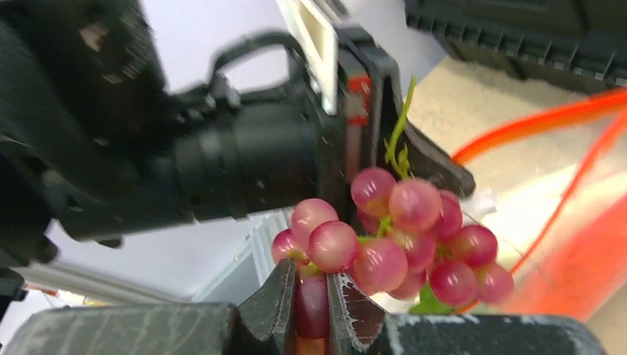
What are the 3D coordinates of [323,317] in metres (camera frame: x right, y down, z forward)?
(0.003, 0.039, 0.106)

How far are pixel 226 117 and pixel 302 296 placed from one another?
8.1cm

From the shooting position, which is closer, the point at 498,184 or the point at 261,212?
the point at 261,212

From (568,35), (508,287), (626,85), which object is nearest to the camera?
(508,287)

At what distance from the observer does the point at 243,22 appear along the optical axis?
0.499 meters

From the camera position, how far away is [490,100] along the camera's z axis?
49.4 cm

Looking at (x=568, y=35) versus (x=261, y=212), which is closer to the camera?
(x=261, y=212)

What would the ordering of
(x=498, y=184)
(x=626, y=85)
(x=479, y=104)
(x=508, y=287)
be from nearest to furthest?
(x=508, y=287) → (x=626, y=85) → (x=498, y=184) → (x=479, y=104)

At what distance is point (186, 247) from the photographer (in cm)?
69.6

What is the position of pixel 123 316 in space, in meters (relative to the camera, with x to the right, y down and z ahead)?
(-0.017, 0.012, 0.033)

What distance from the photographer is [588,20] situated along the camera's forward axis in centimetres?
28.9

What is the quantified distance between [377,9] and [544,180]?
32.2 cm

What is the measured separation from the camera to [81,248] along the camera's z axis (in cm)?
63.3

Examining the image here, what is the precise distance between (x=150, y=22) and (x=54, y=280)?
0.452 meters

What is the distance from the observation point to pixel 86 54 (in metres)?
0.102

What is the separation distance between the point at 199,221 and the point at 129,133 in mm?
52

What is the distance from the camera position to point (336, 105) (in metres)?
0.136

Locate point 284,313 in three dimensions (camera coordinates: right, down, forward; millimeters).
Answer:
(-6, 30, 84)

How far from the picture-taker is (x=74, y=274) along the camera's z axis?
641mm

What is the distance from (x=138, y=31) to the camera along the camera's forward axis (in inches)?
4.44

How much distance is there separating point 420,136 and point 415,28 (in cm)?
36.2

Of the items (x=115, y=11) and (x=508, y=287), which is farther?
(x=508, y=287)

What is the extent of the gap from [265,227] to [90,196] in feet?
1.910
